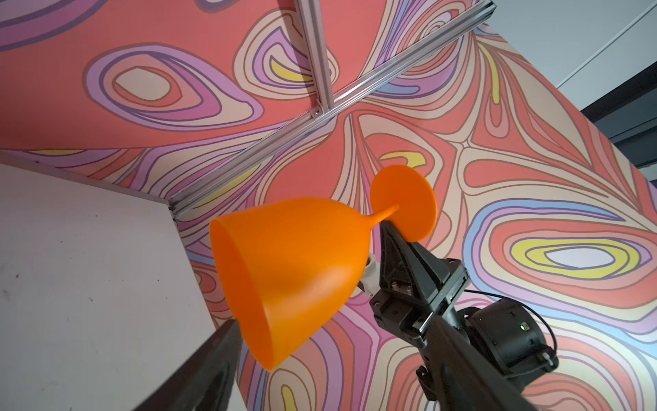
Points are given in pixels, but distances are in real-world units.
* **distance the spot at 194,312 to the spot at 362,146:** 49.9 centimetres
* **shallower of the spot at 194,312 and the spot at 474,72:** the spot at 194,312
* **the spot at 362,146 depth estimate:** 58.7 centimetres
